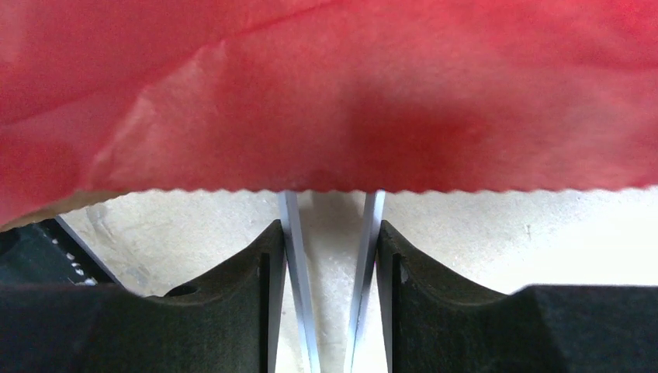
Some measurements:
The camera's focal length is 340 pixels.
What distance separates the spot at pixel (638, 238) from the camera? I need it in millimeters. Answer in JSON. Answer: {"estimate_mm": 146}
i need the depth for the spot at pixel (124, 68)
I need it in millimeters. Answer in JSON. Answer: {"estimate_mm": 154}
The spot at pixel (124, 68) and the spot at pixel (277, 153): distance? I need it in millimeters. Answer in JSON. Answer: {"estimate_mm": 81}
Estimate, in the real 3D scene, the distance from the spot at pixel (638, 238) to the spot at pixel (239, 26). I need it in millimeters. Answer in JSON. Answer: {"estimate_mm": 199}
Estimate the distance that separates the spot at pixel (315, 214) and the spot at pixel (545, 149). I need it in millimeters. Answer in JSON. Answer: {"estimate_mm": 109}
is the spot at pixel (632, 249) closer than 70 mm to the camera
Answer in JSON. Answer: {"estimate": false}
